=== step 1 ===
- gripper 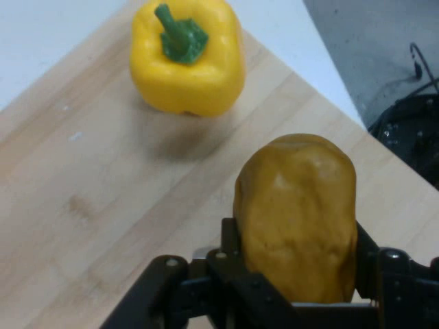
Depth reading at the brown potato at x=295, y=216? Looks like 0.154 meters.
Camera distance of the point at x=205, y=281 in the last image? About 0.131 meters.
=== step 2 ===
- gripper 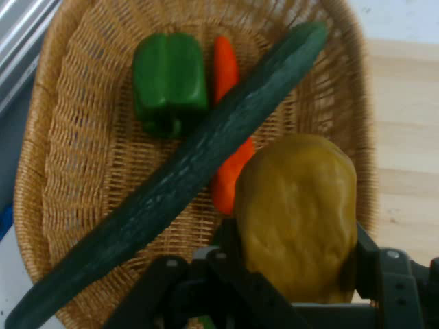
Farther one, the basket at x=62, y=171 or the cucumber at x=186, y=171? The basket lies farther out.
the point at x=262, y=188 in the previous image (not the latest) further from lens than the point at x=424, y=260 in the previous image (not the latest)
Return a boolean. False
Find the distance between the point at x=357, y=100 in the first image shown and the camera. Close to 0.904 meters.
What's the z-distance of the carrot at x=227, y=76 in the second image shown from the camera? Around 0.374 meters.
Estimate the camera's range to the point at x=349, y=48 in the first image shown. It's about 0.935 meters away.
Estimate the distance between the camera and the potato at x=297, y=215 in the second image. 0.148 meters, roughly.
